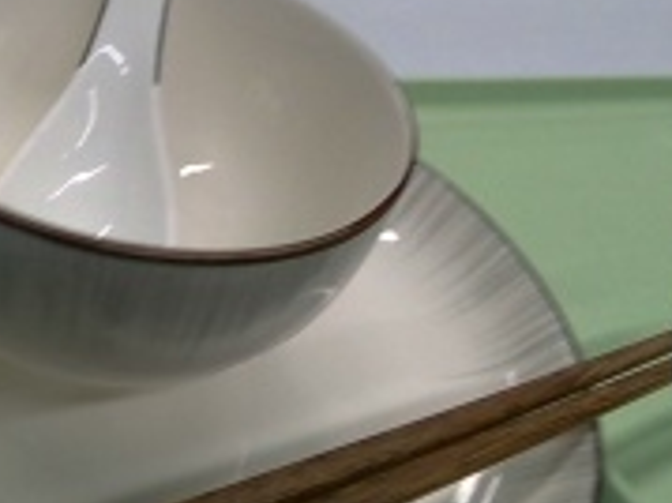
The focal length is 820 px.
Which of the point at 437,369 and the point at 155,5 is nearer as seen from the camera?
the point at 155,5

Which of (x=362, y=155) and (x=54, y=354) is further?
(x=362, y=155)

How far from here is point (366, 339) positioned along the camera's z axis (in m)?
0.222

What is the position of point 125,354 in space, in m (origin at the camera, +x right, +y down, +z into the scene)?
(-0.035, 0.017, 0.134)

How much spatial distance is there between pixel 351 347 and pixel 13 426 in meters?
0.090

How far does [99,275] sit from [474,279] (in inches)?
5.18

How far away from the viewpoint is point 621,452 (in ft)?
0.783

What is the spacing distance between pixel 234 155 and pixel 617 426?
0.134 meters

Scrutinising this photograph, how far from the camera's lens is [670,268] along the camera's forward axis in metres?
0.323

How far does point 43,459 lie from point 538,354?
120mm

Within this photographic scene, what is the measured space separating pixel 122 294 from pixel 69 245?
12 millimetres

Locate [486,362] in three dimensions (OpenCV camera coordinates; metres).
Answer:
(0.036, 0.028, 0.216)

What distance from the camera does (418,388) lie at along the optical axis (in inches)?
8.43

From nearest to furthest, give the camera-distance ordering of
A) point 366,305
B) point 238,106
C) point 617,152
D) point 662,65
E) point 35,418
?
1. point 35,418
2. point 238,106
3. point 366,305
4. point 617,152
5. point 662,65

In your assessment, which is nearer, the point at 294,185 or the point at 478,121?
the point at 294,185

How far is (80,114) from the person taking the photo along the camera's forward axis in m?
0.181

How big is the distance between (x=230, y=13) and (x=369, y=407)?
0.338 ft

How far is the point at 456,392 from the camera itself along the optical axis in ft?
0.699

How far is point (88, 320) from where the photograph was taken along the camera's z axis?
12.6 cm

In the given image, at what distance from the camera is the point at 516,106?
376 millimetres

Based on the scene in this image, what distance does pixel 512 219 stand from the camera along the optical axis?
307 mm

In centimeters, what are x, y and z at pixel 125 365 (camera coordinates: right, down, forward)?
(-3.6, 2.0, 13.7)

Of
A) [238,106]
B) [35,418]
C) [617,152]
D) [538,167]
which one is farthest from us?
[617,152]
